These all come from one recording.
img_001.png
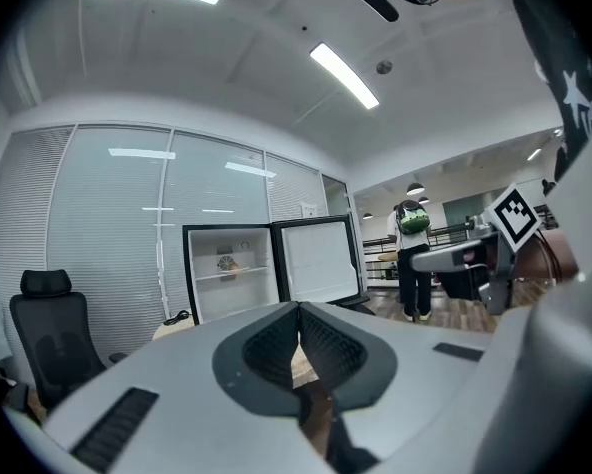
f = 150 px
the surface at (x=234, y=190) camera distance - 1.5 m
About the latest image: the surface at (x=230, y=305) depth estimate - 0.8 m
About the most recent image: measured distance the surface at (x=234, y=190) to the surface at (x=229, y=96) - 1.5 m
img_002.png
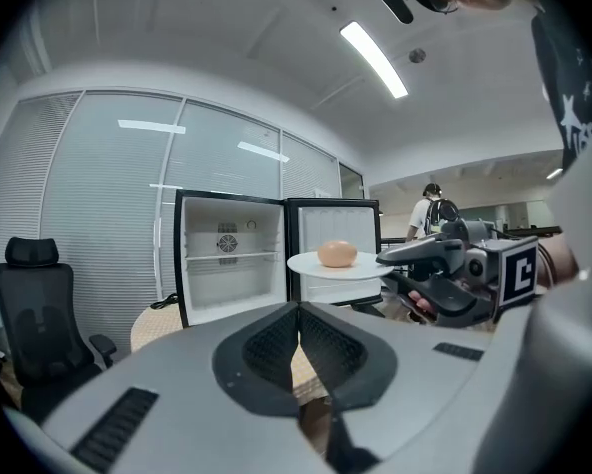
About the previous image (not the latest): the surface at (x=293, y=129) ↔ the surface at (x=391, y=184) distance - 2.2 m
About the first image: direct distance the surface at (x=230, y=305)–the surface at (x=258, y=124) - 2.2 m
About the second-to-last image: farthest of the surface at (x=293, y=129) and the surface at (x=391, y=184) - The surface at (x=391, y=184)
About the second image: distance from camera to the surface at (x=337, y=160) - 2.2 m
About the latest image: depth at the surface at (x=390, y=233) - 3.2 m
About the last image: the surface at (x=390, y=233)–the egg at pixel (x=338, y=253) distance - 3.7 m
